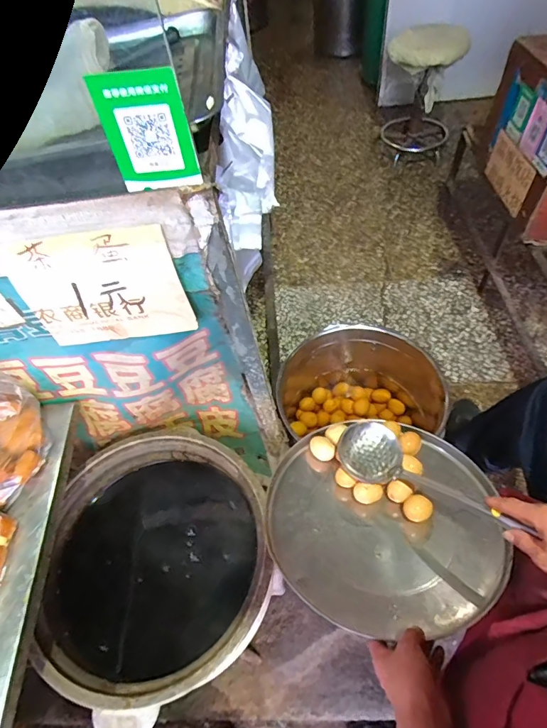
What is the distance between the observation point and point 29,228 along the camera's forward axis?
465mm

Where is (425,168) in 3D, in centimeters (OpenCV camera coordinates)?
(69.0, -89.1, 191.6)

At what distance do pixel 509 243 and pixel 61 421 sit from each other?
5.326 ft

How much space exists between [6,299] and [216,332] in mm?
287

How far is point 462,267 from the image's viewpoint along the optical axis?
1558 millimetres

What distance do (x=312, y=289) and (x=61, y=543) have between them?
1133mm

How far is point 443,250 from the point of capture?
1.62m

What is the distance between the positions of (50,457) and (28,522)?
4.10 inches

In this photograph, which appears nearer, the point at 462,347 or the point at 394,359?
the point at 394,359

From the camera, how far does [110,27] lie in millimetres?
762

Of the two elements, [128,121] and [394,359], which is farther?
[394,359]

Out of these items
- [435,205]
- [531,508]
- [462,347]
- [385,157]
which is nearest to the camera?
[531,508]

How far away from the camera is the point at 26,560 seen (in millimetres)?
602

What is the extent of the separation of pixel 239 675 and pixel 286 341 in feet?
3.10

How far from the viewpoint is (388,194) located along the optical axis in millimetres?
1848

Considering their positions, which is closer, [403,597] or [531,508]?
[531,508]

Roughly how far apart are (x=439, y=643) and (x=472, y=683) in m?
0.06

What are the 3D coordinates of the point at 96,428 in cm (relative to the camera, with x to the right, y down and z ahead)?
(-34.3, 12.4, 81.4)

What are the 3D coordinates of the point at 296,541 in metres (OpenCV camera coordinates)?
(0.037, 0.288, 0.680)

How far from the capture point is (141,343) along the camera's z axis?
0.62 meters

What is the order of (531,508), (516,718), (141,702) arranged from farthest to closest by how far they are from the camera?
(141,702) → (531,508) → (516,718)

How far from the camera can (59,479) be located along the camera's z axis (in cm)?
67.7

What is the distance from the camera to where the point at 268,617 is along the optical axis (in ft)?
3.72
